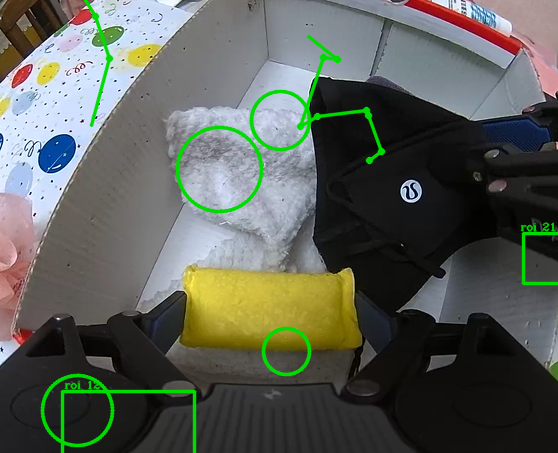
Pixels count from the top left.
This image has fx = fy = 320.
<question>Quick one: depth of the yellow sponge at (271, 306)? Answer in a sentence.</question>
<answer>The distance from the camera to the yellow sponge at (271, 306) is 13.4 cm.</answer>
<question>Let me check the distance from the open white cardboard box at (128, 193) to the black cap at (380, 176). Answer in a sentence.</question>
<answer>Taking depth into account, the open white cardboard box at (128, 193) and the black cap at (380, 176) are 13.0 cm apart.</answer>
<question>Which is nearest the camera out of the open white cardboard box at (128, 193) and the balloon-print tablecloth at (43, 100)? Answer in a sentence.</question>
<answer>Looking at the open white cardboard box at (128, 193) and the balloon-print tablecloth at (43, 100), what sits nearer the lens is the open white cardboard box.</answer>
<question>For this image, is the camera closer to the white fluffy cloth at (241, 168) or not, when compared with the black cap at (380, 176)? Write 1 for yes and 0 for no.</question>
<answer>0</answer>
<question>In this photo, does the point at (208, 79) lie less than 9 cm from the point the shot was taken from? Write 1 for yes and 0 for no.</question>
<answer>0</answer>
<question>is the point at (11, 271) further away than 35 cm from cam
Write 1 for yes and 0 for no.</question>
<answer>0</answer>
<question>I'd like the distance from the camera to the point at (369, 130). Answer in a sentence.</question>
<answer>From where the picture was taken, the point at (369, 130) is about 14.6 cm away.</answer>
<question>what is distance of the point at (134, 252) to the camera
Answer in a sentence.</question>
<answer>From the lens, the point at (134, 252) is about 17.3 cm away.</answer>
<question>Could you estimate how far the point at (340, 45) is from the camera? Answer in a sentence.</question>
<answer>From where the picture was taken, the point at (340, 45) is about 21.9 cm away.</answer>
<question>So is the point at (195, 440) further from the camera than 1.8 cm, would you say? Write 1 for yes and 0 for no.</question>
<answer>1</answer>
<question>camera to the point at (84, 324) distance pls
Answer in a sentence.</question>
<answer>The camera sees the point at (84, 324) at a depth of 13.6 cm.</answer>
